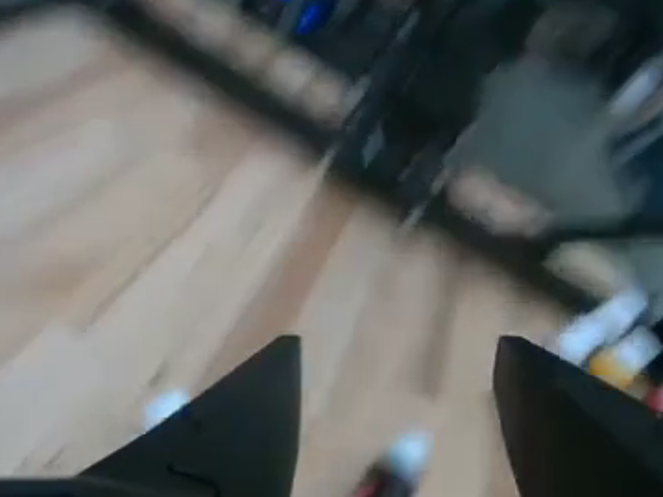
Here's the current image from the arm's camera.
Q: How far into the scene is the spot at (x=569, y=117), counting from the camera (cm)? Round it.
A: 372 cm
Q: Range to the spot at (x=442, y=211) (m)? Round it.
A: 0.63 m
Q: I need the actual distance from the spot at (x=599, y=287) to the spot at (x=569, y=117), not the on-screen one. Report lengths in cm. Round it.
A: 337 cm
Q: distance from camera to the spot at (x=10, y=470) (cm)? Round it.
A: 30 cm
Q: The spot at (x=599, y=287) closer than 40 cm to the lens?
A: Nope
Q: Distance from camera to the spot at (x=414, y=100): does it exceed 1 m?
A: Nope
